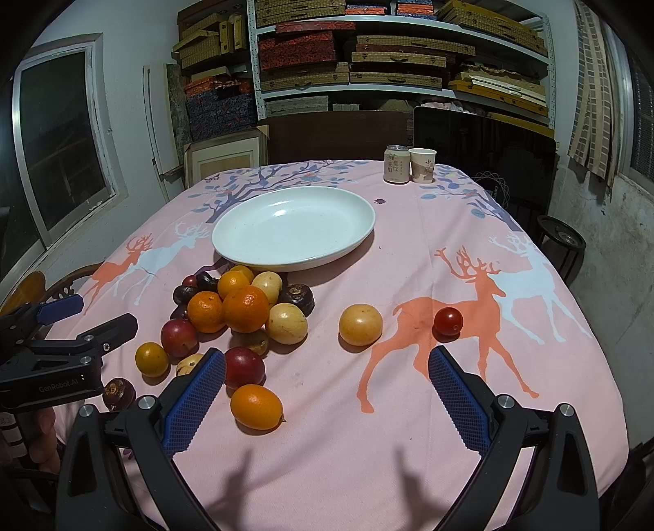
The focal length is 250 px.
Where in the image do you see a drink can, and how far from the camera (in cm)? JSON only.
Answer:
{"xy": [396, 164], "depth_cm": 54.6}

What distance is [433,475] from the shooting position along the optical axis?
0.423 ft

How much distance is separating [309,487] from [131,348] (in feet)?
0.84

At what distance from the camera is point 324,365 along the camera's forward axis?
21.8 centimetres

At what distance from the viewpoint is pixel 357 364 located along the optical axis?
0.21 meters

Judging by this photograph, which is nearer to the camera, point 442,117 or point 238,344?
point 238,344

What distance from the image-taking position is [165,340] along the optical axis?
0.21 metres

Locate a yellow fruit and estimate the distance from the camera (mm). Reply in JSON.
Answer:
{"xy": [360, 324], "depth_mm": 226}

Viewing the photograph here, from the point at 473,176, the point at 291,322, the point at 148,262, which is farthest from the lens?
the point at 473,176

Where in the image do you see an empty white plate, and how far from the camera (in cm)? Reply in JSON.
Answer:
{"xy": [292, 230], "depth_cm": 40.3}

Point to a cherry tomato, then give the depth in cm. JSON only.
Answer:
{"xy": [448, 321], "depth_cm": 22.2}

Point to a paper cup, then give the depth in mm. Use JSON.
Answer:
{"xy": [422, 164], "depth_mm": 543}

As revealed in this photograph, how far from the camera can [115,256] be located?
15.47 inches

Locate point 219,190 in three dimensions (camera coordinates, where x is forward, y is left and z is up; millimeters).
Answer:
(630, 306, 249)

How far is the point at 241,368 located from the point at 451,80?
1.70 metres

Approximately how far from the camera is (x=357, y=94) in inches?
47.40

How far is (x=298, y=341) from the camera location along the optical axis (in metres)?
0.23

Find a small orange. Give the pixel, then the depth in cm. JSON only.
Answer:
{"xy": [256, 407], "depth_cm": 16.2}

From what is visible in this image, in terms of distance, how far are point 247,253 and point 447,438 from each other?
337 mm

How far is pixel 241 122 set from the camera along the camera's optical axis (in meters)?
1.37

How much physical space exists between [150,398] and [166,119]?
188.7cm

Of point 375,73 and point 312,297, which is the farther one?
point 375,73

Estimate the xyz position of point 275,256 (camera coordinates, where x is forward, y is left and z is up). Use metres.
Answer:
(0.348, 0.075, 0.031)
